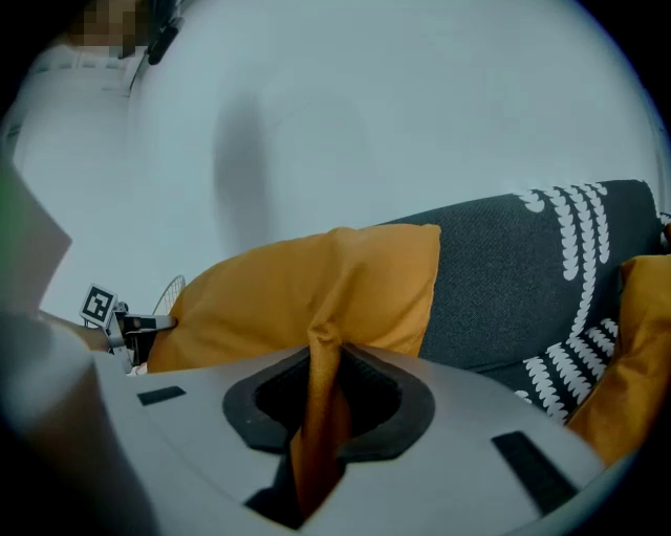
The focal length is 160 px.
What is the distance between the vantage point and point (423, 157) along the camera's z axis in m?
0.22

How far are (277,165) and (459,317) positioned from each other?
0.45 m

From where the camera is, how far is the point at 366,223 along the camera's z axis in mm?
291

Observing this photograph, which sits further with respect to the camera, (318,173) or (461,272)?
(318,173)

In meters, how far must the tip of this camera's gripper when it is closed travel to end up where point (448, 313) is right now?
0.21

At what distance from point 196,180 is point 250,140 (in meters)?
0.28

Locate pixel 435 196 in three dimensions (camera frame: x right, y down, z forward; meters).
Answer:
(0.174, -0.116, 0.233)

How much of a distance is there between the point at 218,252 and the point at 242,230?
0.16 m

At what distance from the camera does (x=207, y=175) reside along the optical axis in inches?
14.67

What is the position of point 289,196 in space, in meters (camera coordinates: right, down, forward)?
(-0.098, -0.147, 0.321)

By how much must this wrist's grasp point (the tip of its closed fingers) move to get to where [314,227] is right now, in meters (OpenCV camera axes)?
(-0.037, -0.130, 0.223)

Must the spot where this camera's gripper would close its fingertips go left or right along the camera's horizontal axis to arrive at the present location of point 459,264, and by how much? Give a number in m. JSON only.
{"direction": "right", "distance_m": 0.189}

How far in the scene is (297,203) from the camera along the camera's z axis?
1.055 feet

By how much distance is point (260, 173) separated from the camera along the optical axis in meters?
0.32

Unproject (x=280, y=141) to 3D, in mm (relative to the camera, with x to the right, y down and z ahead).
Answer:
(-116, -261, 279)

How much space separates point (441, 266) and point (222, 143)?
0.59 meters

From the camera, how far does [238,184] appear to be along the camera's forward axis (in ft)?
1.15

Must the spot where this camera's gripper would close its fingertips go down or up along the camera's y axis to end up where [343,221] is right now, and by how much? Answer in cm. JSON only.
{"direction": "up", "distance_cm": 13.6}

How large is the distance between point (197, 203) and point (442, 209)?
27.31 inches

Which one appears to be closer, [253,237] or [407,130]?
[407,130]

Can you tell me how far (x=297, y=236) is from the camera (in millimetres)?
350

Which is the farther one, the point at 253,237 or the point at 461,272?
the point at 253,237

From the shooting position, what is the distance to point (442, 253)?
0.20m

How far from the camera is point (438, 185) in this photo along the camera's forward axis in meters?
0.23

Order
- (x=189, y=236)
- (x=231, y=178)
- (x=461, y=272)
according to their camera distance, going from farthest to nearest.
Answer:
(x=189, y=236) → (x=231, y=178) → (x=461, y=272)

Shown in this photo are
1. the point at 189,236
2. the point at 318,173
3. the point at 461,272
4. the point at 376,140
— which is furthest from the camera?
the point at 189,236

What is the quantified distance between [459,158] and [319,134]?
0.26 meters
